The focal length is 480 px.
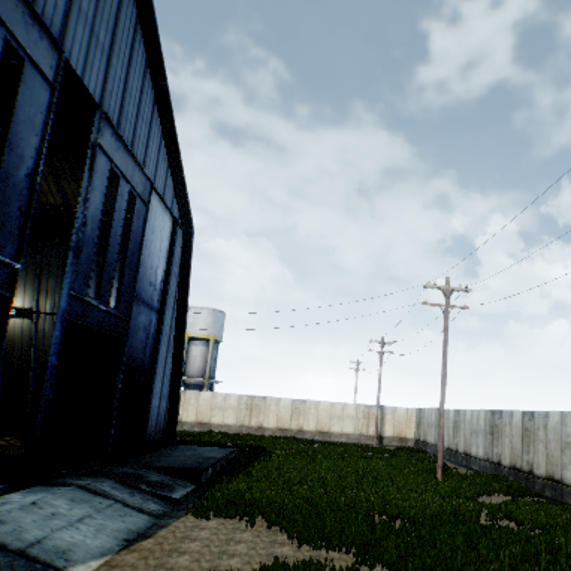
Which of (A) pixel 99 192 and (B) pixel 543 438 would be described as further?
(B) pixel 543 438

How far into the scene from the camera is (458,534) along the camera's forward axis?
11337mm

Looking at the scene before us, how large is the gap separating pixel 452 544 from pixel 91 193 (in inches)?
535

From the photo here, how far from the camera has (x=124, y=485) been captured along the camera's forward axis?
14527 mm

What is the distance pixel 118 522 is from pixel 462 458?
24.1 metres

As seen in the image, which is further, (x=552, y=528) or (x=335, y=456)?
(x=335, y=456)

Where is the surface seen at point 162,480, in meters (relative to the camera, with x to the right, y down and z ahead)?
(-3.93, 6.49, 16.10)

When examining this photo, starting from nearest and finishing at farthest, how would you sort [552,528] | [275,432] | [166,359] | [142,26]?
[552,528] < [142,26] < [166,359] < [275,432]

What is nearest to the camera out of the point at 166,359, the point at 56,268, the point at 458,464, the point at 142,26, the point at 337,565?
the point at 337,565

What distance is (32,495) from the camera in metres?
11.7

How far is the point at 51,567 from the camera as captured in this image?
333 inches

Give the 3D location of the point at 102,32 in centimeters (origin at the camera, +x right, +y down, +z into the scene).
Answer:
(-506, -721, 1554)

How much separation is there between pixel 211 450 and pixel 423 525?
44.6ft

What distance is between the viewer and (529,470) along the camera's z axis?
20.0 m

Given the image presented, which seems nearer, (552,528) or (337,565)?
(337,565)

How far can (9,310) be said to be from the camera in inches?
458

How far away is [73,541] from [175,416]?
1600 centimetres

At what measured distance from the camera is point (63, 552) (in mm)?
9134

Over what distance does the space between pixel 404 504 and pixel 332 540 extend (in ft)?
15.5

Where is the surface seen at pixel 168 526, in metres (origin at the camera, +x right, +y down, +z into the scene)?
(-2.80, 5.99, 11.91)

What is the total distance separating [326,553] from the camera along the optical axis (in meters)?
10.1

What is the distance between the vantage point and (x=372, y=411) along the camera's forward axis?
4394 cm

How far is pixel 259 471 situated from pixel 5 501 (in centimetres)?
1116
